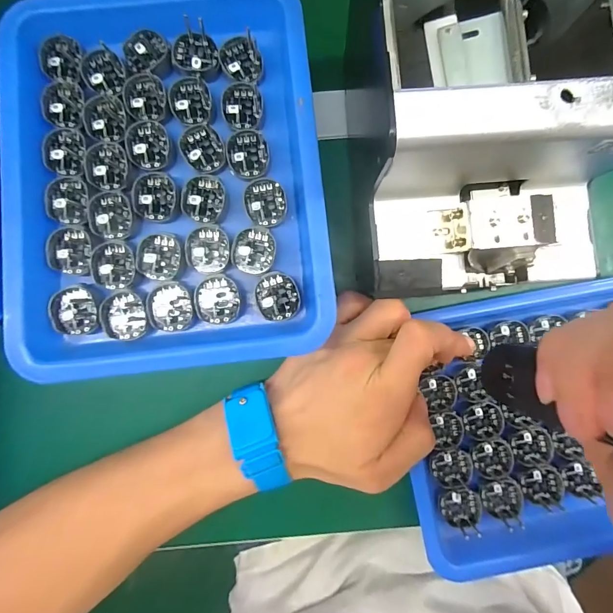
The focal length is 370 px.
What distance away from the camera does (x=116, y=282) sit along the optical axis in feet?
0.699

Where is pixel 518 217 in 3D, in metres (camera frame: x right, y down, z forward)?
(0.106, -0.045, 0.175)

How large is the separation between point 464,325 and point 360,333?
0.088 m

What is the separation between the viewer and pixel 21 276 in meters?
0.203

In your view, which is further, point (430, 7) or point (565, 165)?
point (565, 165)

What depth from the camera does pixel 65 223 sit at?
212 millimetres

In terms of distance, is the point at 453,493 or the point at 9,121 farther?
the point at 453,493

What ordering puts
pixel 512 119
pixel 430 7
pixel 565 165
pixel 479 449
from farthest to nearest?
pixel 479 449
pixel 565 165
pixel 430 7
pixel 512 119

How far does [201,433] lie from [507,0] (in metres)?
0.282

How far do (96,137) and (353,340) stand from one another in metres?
0.196

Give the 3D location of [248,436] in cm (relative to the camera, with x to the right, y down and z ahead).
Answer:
(-3.3, 7.3, 22.5)

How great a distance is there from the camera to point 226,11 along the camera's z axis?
0.200m

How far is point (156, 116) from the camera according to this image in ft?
0.692

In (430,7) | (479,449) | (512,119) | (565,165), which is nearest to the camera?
(512,119)

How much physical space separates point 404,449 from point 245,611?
286mm

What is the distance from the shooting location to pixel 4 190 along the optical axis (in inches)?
7.84

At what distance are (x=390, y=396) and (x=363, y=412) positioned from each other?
1.7 cm

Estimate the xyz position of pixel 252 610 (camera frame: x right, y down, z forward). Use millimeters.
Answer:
(-49, 278, 377)

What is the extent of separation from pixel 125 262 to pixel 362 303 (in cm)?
14.3

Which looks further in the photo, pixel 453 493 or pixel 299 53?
pixel 453 493

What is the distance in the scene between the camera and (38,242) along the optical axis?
20.7 centimetres

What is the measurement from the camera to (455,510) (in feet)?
0.878

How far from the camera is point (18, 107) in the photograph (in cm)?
20.3
